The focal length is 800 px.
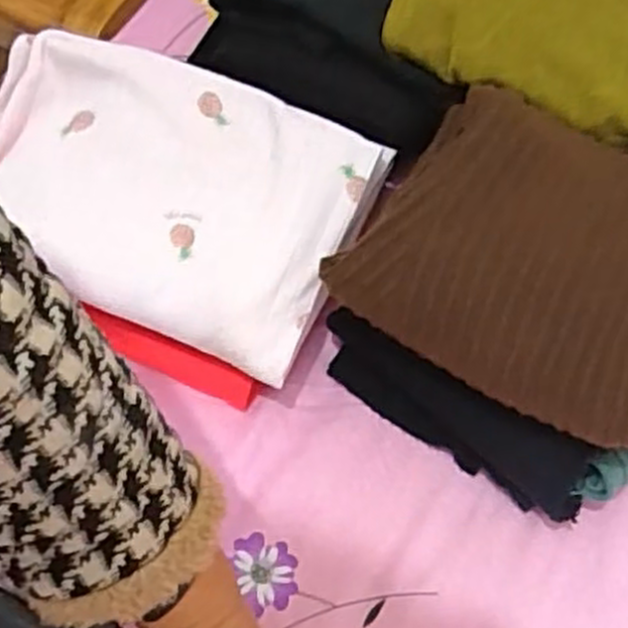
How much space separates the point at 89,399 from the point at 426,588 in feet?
0.828

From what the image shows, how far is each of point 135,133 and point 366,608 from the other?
329 mm

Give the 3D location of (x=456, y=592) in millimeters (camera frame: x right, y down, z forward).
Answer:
(84, 164, 454)

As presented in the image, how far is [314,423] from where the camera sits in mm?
514

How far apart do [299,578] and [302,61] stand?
332 mm

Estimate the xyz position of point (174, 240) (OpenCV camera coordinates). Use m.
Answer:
(-0.083, -0.044, 0.492)

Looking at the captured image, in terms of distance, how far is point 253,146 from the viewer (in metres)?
0.517

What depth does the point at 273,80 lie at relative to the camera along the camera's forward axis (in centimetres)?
54.3

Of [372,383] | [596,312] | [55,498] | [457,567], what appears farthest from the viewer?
[372,383]

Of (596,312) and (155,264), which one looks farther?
(155,264)

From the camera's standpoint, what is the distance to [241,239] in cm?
49.2

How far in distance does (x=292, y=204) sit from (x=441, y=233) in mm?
110

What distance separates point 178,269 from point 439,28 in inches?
8.76

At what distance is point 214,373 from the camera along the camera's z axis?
51.2 cm

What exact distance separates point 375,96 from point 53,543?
0.348m

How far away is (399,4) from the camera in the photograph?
0.528 metres

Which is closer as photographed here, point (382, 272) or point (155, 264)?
point (382, 272)

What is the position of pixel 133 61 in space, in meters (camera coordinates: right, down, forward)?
(-0.115, -0.162, 0.538)

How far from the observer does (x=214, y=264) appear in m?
0.488

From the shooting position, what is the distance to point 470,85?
1.635 ft

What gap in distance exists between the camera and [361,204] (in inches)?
19.84

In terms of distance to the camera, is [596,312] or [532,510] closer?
[596,312]

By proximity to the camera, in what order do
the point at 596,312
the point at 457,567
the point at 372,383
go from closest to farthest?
the point at 596,312, the point at 457,567, the point at 372,383
